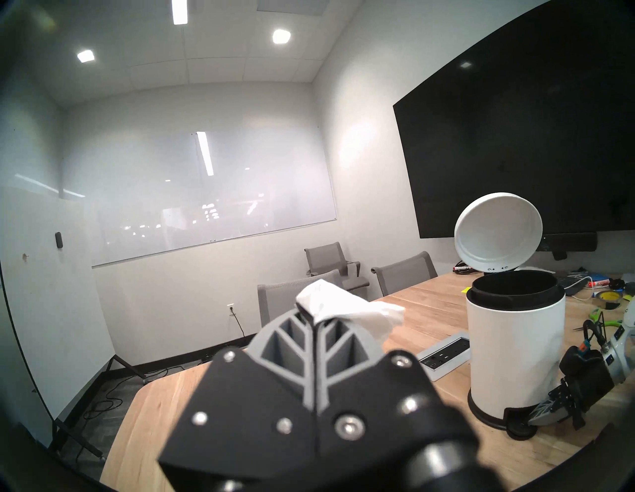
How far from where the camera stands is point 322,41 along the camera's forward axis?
221.6 cm

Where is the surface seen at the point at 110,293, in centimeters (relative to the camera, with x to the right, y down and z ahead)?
(-210.4, 50.7, 217.2)

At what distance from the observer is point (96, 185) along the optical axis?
84.44 inches

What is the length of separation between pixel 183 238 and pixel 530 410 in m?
2.783

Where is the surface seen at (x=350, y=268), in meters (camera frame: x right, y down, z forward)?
(0.414, 0.286, 2.811)

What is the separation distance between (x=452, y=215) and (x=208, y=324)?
248.4 centimetres

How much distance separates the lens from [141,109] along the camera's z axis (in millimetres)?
2299

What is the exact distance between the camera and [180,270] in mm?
2426

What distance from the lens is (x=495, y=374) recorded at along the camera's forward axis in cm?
35.1

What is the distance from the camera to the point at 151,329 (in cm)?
230.4

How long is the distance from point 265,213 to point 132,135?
168.6cm

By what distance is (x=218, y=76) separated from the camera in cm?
247.8

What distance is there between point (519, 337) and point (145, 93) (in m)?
3.494

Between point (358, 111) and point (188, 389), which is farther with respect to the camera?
point (358, 111)

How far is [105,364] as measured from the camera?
1804 millimetres

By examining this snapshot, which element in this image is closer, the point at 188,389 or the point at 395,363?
the point at 395,363

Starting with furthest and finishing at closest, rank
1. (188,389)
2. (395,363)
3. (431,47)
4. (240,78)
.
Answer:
1. (240,78)
2. (431,47)
3. (188,389)
4. (395,363)
